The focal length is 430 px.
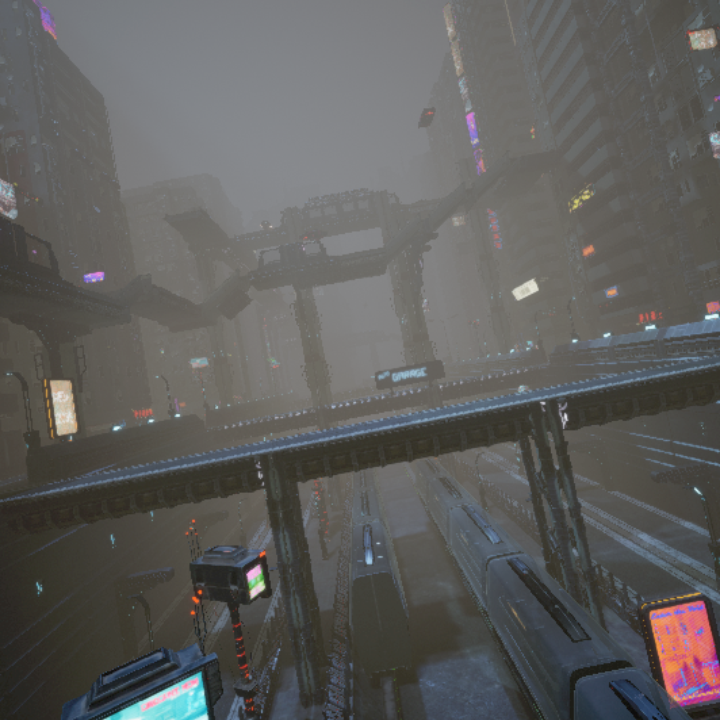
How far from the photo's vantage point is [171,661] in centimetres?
930

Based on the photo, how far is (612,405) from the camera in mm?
21130

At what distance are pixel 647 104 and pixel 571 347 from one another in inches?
949

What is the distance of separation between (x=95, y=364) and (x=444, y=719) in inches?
1832

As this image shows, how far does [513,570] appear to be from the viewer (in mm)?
19610

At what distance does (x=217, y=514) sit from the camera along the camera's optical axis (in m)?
39.9

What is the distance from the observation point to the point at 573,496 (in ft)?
69.9

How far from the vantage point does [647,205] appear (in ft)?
152

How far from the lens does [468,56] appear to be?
7711 centimetres

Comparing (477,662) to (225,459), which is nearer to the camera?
(225,459)

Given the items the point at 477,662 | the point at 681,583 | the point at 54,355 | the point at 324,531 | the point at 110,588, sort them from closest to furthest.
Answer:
the point at 477,662, the point at 681,583, the point at 110,588, the point at 54,355, the point at 324,531

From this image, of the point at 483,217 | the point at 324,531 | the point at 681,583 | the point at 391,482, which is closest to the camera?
the point at 681,583

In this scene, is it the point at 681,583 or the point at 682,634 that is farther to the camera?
the point at 681,583

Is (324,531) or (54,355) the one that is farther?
(324,531)

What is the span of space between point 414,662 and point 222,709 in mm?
10021

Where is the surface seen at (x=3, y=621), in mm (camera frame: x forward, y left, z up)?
(19855, 16114, -11796)

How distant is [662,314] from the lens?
45166 millimetres

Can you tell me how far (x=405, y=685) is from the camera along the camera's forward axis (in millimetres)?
22550

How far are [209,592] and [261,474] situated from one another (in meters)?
6.69

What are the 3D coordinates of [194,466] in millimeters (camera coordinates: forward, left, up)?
(19728, 7511, -4780)

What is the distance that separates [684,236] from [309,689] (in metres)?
46.9

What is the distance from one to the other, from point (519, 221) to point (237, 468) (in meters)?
71.1

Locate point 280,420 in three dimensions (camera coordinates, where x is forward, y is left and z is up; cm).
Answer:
(5038, 919, -690)
